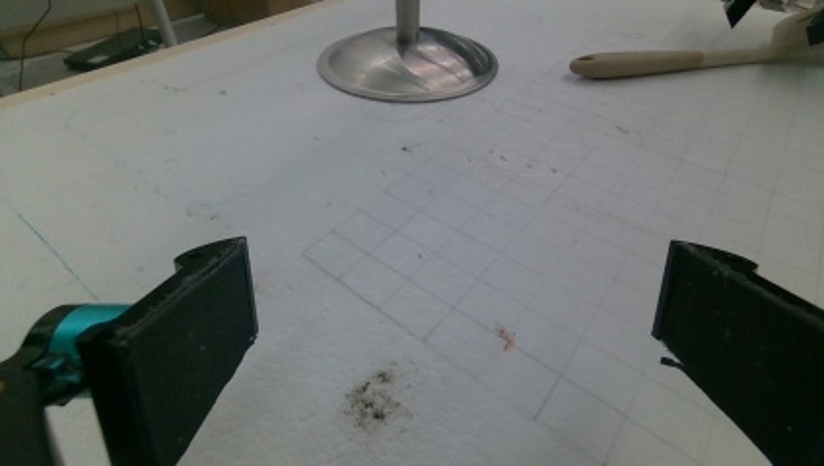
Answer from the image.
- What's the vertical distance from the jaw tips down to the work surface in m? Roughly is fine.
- about 0.06 m
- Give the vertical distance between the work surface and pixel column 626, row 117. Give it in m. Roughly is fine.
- about 0.00 m
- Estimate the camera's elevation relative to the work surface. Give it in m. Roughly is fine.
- about 0.14 m
